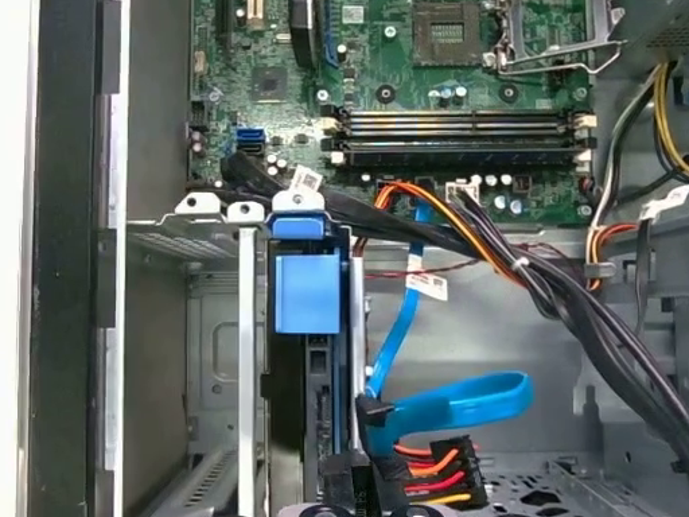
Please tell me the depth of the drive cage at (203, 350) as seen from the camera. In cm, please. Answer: 32.8 centimeters.
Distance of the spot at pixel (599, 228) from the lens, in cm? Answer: 30.9 centimeters.
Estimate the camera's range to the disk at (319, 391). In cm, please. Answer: 18.0 centimeters.
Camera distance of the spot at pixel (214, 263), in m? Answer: 0.328 meters.
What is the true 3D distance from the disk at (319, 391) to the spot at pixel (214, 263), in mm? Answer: 170 millimeters.
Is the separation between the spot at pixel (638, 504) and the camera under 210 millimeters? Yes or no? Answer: No.
